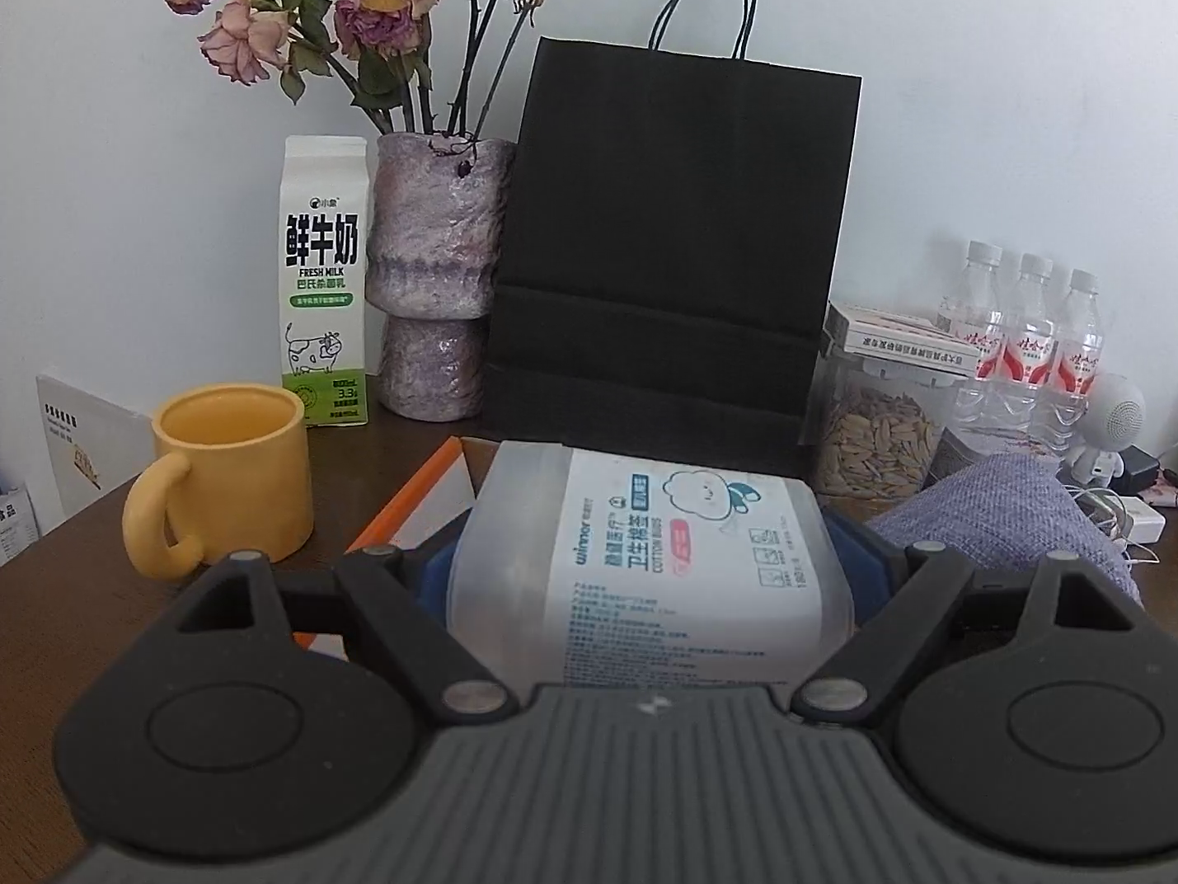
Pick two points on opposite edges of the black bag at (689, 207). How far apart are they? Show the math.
Physical size ≈ 24.8 cm
Endpoints: (512, 180), (837, 230)
Size in the image = sqrt((837 - 512)^2 + (230 - 180)^2) = 329 px
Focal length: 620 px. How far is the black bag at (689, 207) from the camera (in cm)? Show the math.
Depth = focal length * physical size / size in the image = 620 * 24.8 / 329 = 46.7 cm
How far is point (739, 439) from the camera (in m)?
0.479
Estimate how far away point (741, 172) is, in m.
0.435
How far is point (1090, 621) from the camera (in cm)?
7.4
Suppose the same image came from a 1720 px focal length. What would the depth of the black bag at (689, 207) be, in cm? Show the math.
Depth = focal length * physical size / size in the image = 1720 * 24.8 / 329 = 129.7 cm
